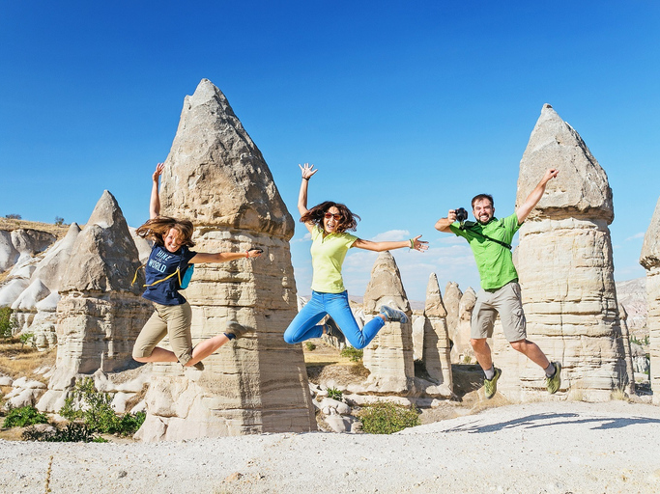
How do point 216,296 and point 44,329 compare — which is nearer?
point 216,296

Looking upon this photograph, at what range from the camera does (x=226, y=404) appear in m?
8.18

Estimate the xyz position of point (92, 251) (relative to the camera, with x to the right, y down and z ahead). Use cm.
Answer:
(-679, 12, 1729)

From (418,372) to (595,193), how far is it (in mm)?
13956

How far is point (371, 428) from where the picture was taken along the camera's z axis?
42.4ft

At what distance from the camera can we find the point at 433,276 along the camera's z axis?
25.8 metres

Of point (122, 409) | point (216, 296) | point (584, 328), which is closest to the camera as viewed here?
point (216, 296)

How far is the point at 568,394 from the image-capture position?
10.2 meters

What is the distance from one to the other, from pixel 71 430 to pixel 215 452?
848 cm

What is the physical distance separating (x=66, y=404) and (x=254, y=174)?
32.8 ft

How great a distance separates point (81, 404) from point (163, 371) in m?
8.02

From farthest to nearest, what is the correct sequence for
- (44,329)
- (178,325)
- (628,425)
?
(44,329) > (628,425) > (178,325)

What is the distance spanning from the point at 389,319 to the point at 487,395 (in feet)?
4.55

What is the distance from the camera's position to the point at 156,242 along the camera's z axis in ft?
19.6

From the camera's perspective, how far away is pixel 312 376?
22113 mm

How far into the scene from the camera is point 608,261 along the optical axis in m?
10.6

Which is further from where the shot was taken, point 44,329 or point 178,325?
point 44,329

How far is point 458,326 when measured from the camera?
115 feet

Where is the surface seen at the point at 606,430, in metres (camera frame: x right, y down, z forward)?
(2.96, 1.97, 6.45)

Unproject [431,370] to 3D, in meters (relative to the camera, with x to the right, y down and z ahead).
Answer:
(3.89, 4.73, 23.13)

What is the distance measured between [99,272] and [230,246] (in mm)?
9819

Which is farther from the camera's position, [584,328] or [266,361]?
[584,328]

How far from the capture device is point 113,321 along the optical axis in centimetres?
1700
